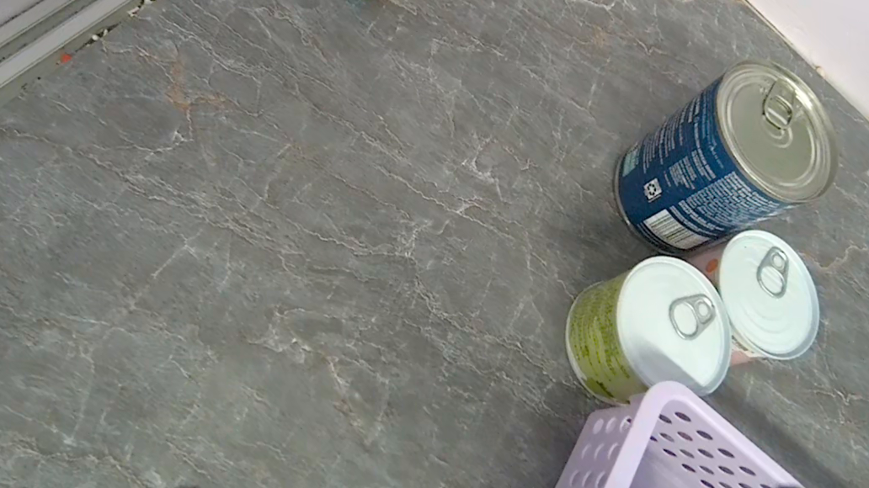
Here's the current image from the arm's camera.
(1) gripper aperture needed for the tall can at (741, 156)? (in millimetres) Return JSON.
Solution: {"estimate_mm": 77}
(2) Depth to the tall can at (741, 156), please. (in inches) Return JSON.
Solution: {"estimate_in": 12}
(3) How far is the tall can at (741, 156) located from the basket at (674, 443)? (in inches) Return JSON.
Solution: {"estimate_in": 6}
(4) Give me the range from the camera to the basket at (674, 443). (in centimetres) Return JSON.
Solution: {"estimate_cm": 33}
